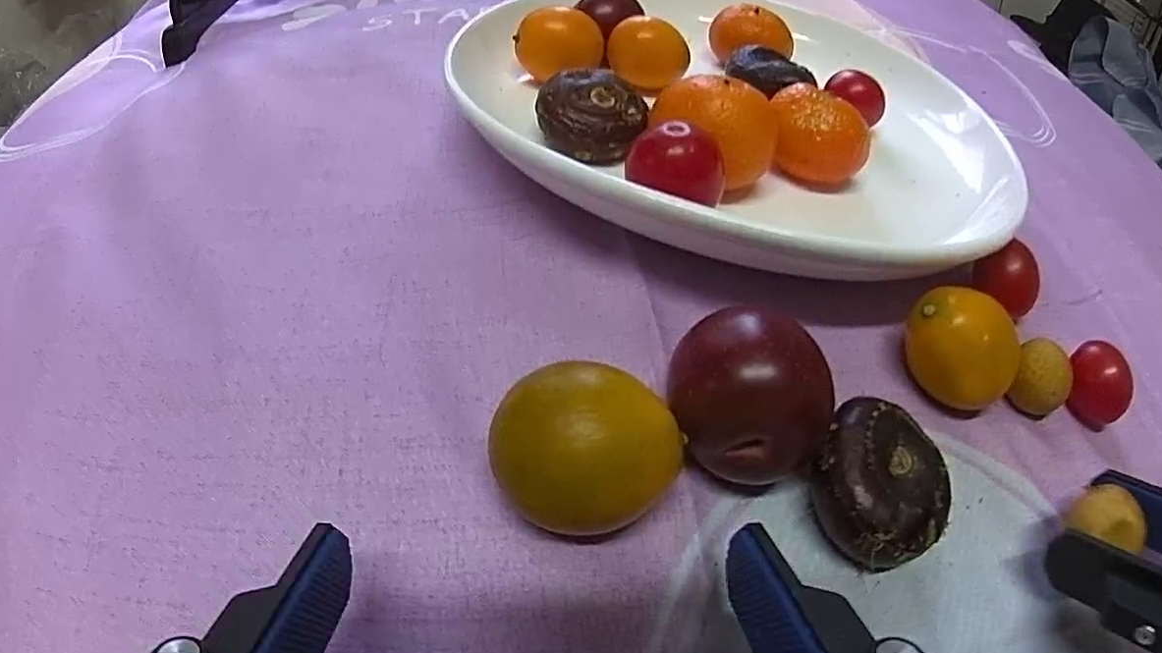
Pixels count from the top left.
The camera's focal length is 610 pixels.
If the camera pans right, will the white plate at [941, 187] drift toward the middle of the frame? Answer in JSON.

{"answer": "yes"}

To turn away from the dark brown wrinkled fruit at [876, 479], should the wrist camera pan left or right? Answer in JSON.

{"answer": "left"}

Which way should the wrist shift in the image, right or left, to go from hovering above the yellow-green fruit at [586, 448] to hovering above the dark brown wrinkled fruit at [876, 479]? Answer in JSON.

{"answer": "right"}

Sweeping sideways from the photo's centre, which direction gets you to the edge without ever passing the white plate at [941, 187], right or left? Answer in JSON.

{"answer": "left"}

